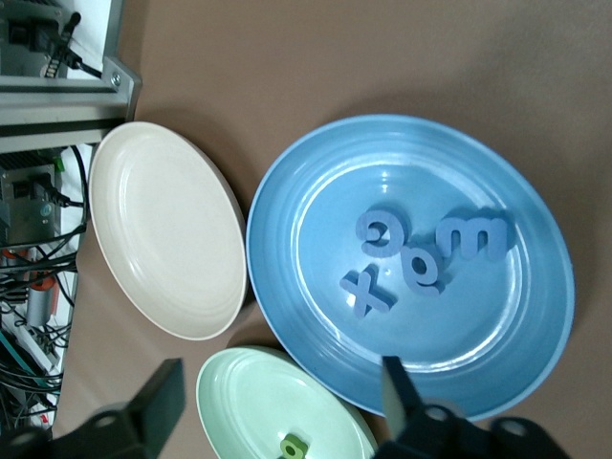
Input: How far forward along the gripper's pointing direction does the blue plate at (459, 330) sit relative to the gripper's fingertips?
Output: ~61 mm.
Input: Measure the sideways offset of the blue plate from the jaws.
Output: Right 104 mm.
